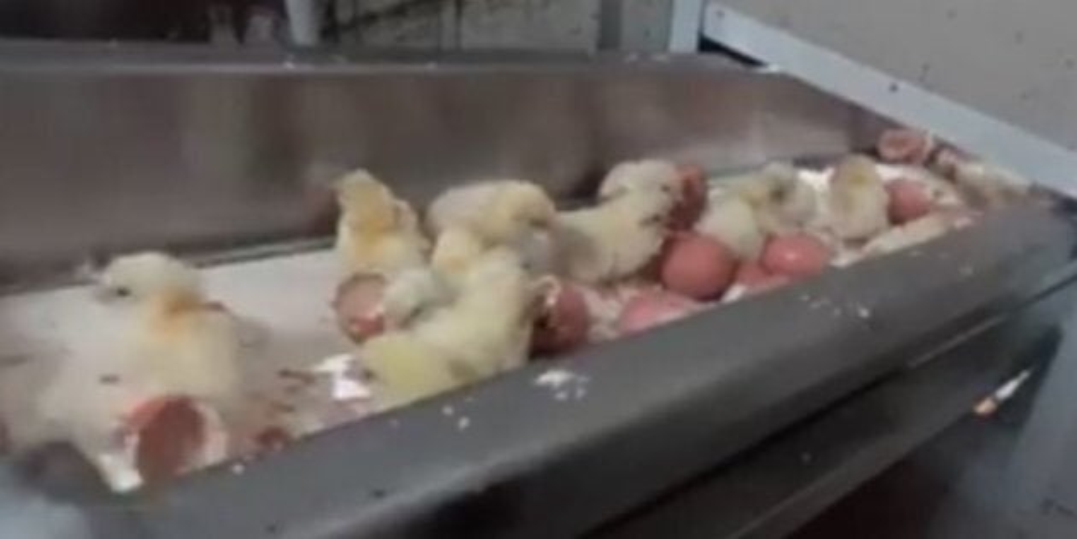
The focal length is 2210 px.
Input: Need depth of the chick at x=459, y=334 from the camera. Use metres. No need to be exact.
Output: Roughly 0.98 m from the viewpoint.
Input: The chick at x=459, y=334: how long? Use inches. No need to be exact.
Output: It comes to about 3 in.
